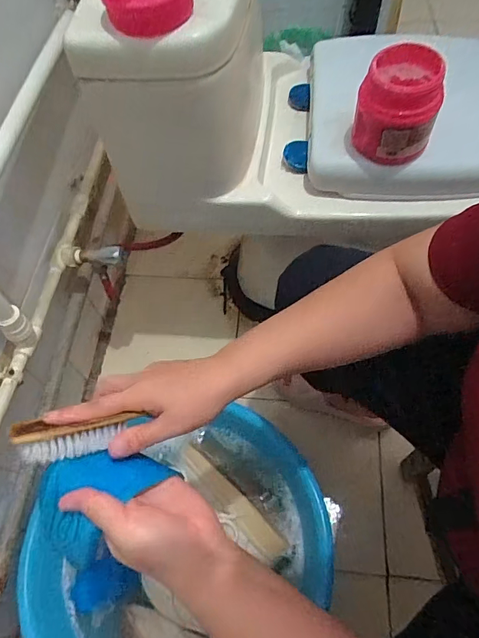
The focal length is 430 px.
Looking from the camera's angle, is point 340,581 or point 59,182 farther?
point 59,182

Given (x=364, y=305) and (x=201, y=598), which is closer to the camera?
(x=201, y=598)

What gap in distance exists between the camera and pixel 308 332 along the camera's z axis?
39.1cm

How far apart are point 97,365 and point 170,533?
28.72 inches

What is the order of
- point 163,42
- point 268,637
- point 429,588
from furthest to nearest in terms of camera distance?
point 429,588 → point 163,42 → point 268,637

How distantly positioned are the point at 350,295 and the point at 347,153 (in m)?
0.306

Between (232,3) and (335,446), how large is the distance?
0.911 m

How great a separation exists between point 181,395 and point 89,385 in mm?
661

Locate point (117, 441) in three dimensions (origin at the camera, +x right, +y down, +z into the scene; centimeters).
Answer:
(-10.0, 10.0, 35.3)

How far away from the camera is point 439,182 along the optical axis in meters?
0.594

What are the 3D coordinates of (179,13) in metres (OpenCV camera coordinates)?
(-0.065, -0.331, 0.469)

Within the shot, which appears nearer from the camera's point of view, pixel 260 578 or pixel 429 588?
pixel 260 578

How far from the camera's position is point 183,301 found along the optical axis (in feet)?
3.421

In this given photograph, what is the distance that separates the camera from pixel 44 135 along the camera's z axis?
843 mm

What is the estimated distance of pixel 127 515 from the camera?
1.015ft

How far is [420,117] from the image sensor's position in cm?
52.1

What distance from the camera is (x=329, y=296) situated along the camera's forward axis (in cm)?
41.0

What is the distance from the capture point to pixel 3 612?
717 millimetres

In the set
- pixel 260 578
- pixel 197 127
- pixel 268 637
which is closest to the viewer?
pixel 268 637

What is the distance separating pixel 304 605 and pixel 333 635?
2.4cm

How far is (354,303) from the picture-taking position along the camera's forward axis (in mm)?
397

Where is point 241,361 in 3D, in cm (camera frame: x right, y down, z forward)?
(0.2, 3.7, 37.8)

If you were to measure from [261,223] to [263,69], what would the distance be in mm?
304
